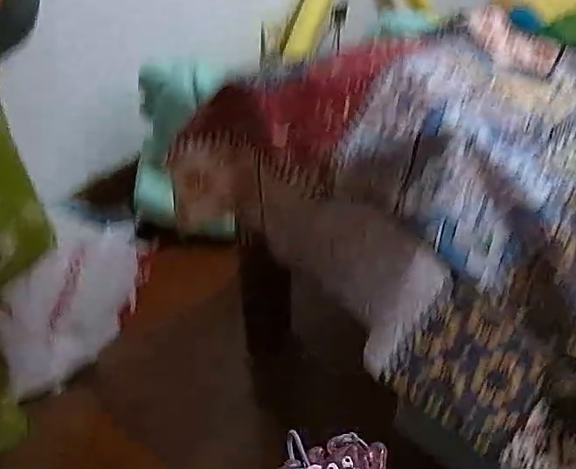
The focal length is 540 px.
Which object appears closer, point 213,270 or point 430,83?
point 430,83

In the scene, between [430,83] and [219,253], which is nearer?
[430,83]

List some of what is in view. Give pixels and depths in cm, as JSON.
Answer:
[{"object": "wooden floor", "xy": [153, 427], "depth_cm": 76.2}]

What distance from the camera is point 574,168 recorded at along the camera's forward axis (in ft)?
1.512

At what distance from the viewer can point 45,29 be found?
888 millimetres

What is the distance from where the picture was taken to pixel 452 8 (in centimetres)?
181.1

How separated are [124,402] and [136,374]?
55 mm

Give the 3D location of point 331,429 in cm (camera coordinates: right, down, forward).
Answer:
(6.2, 28.6, 75.7)

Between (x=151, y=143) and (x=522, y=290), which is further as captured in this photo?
(x=151, y=143)

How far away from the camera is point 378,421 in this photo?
764mm

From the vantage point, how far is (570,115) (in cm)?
50.4

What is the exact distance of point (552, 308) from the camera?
39.5 cm

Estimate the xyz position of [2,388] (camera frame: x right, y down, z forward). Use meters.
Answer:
(-0.441, 0.203, 0.712)

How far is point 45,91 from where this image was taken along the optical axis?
95.1 centimetres

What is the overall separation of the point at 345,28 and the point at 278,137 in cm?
112.8

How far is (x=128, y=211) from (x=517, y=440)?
0.936 metres

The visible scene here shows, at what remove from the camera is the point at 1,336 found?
0.771 metres

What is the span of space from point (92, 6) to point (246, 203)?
0.640m
